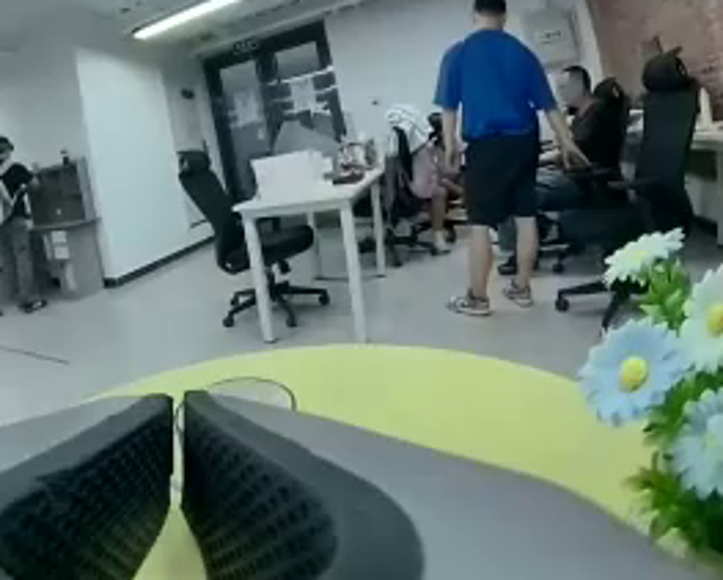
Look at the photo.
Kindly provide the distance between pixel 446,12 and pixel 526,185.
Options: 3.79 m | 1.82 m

3.79 m

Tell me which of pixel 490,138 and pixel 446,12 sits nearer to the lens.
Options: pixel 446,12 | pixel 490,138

pixel 490,138

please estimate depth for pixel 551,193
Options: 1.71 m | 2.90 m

2.90 m

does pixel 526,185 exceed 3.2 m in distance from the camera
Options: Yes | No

No

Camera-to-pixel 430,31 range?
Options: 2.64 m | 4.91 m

4.91 m

